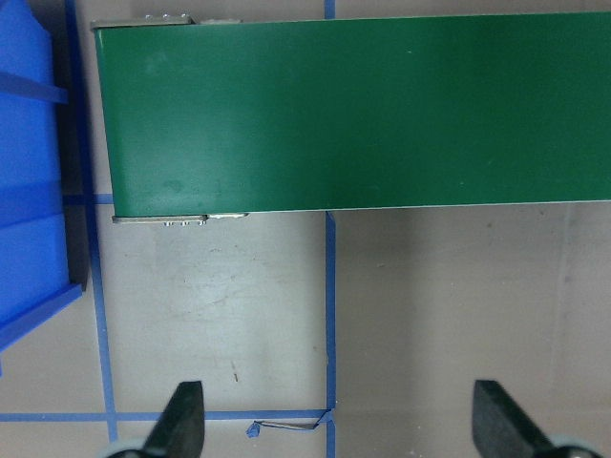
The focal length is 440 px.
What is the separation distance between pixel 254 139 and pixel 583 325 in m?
0.395

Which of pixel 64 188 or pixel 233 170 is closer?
pixel 233 170

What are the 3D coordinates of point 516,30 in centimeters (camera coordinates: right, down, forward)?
(16.5, -16.0, 35.0)

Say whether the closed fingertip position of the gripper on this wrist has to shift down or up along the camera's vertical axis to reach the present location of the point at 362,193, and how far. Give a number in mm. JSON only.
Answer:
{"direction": "up", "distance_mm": 89}

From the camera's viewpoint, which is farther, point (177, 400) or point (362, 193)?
point (362, 193)

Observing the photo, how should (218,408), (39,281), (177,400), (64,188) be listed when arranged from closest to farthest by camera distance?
(177,400) → (39,281) → (64,188) → (218,408)

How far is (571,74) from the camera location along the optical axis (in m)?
0.357

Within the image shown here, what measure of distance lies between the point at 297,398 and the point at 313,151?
27.4 centimetres

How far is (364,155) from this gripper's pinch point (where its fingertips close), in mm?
241

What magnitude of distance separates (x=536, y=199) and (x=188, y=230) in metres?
0.323

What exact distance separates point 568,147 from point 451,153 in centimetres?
9.8

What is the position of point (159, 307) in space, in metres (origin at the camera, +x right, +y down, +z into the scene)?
(-0.154, 0.080, 0.462)

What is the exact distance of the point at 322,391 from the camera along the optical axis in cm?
48.0

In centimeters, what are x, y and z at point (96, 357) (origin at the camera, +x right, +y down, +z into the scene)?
(-22.5, 13.5, 47.1)

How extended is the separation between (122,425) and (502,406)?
47.2cm

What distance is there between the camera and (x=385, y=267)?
45.6 centimetres

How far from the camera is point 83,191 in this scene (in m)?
0.439

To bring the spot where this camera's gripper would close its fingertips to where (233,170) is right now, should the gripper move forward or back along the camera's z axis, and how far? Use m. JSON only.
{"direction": "forward", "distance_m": 0.207}

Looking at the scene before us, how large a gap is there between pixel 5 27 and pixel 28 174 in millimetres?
115

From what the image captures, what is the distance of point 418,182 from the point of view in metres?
0.370

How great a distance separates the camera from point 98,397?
47.9 cm

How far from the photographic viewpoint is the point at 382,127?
14.29 inches

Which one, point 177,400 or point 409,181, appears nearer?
point 177,400

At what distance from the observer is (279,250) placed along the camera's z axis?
0.452 metres

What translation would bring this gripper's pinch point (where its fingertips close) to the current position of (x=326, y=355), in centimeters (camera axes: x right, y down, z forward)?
(0.8, 7.6, 31.3)

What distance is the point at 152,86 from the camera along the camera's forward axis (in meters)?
0.354

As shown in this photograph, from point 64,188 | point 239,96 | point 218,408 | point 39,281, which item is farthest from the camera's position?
point 218,408
